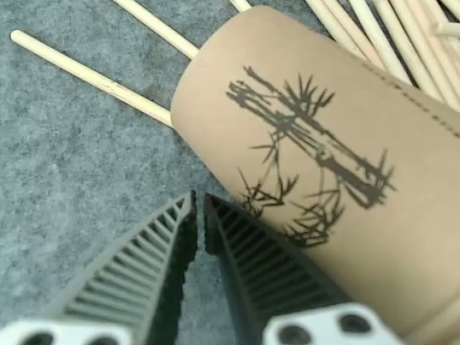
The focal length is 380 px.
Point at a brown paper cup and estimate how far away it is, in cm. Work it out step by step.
Position in the image: (381, 181)
Edge pixels: (303, 248), (424, 95)
Size in the image = √((424 − 303)² + (248 − 95)²) = 195 px
Real size ≈ 5.0 cm
Depth = focal length × real size / size in the image = 380 × 5.0 / 195 = 9.7 cm
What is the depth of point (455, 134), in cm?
9.0
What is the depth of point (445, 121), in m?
0.093
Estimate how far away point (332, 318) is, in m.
0.073
